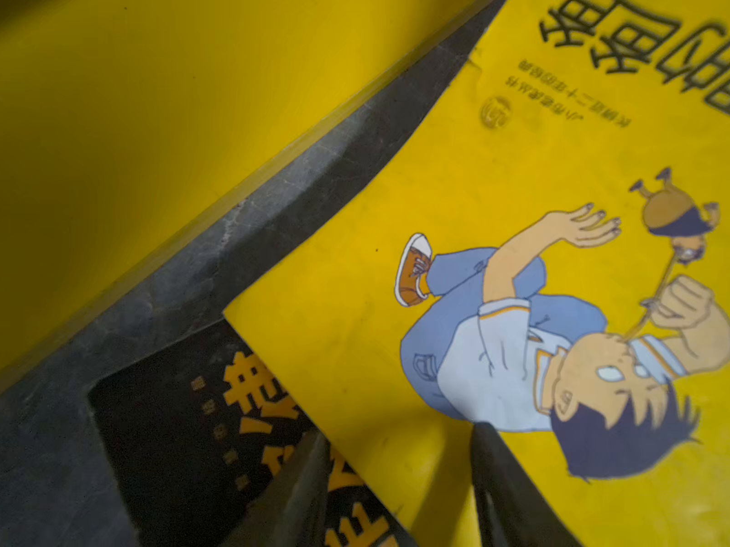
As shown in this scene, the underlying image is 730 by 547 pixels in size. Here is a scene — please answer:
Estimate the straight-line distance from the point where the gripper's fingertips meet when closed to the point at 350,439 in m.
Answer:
0.013

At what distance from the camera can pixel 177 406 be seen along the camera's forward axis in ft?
0.333

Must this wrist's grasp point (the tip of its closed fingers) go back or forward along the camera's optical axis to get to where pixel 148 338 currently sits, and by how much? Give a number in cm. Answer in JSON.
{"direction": "forward", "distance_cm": 4.4}

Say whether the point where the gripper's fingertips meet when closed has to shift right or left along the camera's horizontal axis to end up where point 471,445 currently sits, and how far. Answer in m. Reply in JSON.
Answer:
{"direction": "right", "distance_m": 0.024}

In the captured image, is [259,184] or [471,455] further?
[259,184]

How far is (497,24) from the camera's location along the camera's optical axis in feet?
0.391

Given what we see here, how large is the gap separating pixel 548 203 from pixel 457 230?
1.31 inches

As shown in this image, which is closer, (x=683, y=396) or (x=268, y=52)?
(x=683, y=396)

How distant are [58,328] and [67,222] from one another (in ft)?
0.125

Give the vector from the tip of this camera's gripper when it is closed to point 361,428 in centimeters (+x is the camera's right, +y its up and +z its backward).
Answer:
(-0.9, 0.5, -0.1)

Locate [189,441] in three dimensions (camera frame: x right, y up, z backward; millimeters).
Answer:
(-53, -48, -100)

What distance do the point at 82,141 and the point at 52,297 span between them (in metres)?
0.058

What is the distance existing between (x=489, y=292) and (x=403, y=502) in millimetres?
64

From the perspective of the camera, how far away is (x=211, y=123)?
0.137 meters

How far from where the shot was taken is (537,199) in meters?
0.102

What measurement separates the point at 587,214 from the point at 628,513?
8.4 centimetres

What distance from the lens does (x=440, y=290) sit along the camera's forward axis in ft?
0.330

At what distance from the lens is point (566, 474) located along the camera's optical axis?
0.281 feet

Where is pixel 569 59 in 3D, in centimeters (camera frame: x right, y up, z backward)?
(7.8, 7.7, -11.0)

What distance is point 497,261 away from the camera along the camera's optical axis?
100mm

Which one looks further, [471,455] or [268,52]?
[268,52]

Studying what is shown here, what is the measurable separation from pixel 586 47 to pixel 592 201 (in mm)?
59

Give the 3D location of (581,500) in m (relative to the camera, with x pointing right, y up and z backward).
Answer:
(0.062, -0.061, -0.083)

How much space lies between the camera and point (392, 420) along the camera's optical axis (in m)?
0.095

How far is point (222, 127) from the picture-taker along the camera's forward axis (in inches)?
5.41
